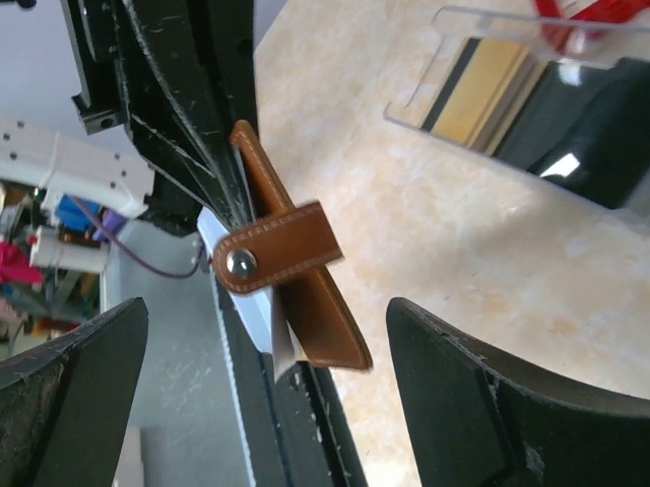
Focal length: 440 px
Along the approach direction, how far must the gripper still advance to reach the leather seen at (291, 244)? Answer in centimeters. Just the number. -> 1.1
